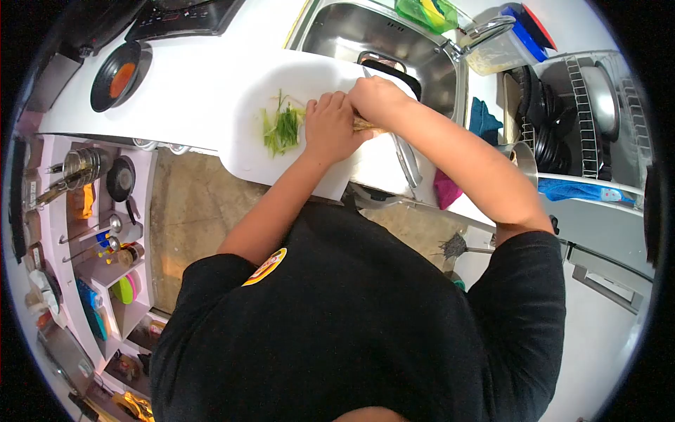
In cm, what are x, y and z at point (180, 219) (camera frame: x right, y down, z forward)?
(-89.2, 3.6, 101.5)

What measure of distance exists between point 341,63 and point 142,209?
1.354m

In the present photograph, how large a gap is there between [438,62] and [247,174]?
0.641 meters

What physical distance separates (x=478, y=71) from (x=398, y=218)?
1057 millimetres

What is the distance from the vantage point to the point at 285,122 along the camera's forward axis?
1.142 ft

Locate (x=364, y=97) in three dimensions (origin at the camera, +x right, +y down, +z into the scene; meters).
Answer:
(0.041, -0.156, 0.259)

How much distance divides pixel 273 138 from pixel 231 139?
0.248 ft

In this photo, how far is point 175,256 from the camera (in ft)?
3.640

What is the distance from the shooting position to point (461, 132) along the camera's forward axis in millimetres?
205

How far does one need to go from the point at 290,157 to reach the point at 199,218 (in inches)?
37.12

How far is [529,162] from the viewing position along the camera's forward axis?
39.1 cm

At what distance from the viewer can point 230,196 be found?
3.483ft

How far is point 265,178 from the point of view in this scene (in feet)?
1.151

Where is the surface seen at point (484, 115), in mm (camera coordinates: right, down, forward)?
(414, -268, 438)

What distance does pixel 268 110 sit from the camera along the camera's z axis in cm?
34.1

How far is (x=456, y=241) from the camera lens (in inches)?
59.81

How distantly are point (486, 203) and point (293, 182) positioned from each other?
247mm

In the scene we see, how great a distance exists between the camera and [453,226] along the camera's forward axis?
158.0 cm
